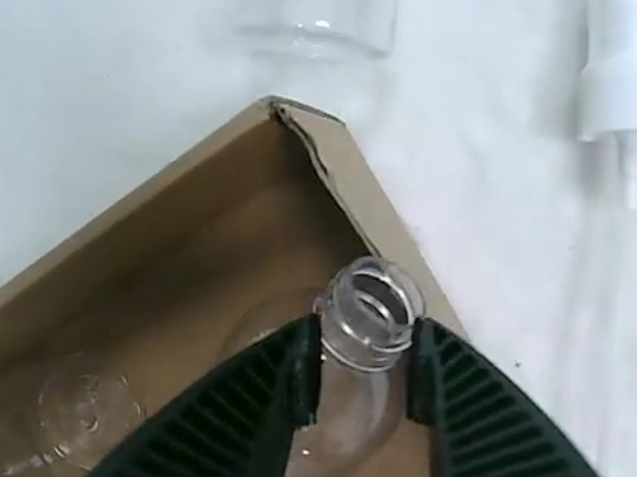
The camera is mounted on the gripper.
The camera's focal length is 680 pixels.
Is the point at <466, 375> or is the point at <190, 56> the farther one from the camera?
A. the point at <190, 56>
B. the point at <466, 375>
A. the point at <190, 56>
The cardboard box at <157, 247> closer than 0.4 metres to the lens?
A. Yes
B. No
A. Yes
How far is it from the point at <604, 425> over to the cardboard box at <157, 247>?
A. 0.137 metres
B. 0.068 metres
A. 0.137 metres
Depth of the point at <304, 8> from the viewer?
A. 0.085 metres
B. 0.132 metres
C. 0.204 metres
C. 0.204 metres
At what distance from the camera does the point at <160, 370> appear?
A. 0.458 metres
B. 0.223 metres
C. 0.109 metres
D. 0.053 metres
B. 0.223 metres
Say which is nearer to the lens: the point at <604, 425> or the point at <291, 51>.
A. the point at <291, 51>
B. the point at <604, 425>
B. the point at <604, 425>
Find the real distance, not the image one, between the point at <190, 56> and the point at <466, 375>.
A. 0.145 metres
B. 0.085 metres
A. 0.145 metres
